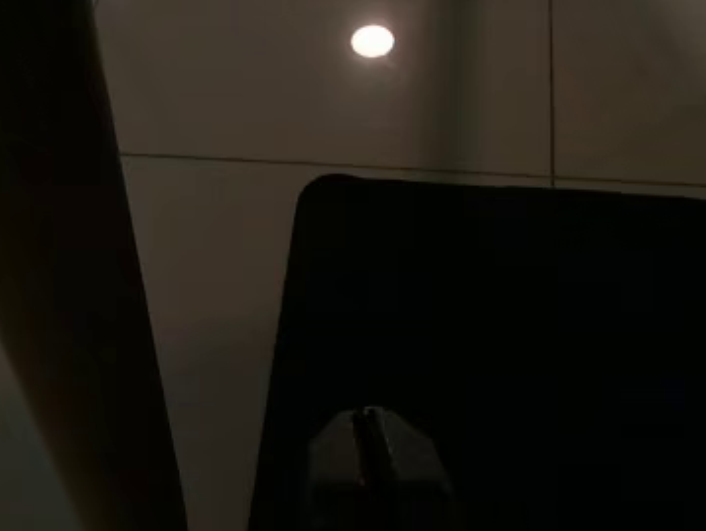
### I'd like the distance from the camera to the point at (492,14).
~1040 millimeters

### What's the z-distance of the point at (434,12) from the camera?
~1044 millimeters

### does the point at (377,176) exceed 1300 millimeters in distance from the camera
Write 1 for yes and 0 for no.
0

